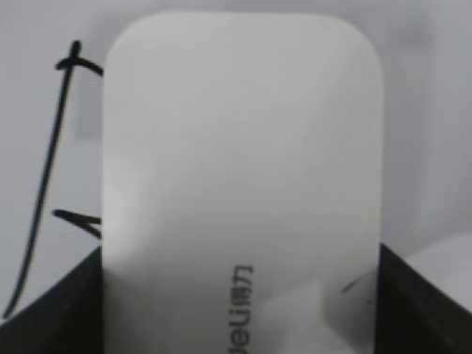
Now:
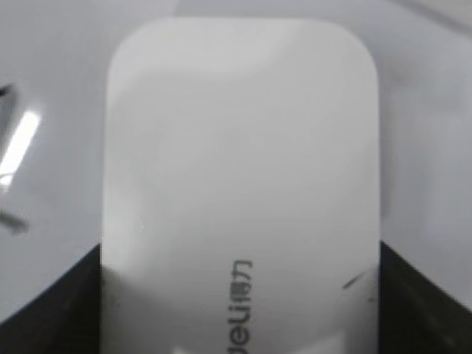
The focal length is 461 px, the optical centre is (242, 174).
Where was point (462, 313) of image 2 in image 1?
on the gripper
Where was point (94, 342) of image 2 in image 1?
on the gripper
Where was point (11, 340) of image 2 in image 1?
on the gripper
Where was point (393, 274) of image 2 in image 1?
on the gripper
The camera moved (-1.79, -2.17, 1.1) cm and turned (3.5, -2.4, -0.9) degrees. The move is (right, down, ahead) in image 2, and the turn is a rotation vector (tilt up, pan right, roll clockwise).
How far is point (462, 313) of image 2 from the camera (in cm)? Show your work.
Match in image 1: it moves with the camera, so can't triangulate
Depth by eye ≈ 8.4 cm
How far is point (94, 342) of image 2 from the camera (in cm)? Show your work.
Match in image 1: it moves with the camera, so can't triangulate
Depth by eye ≈ 9.7 cm
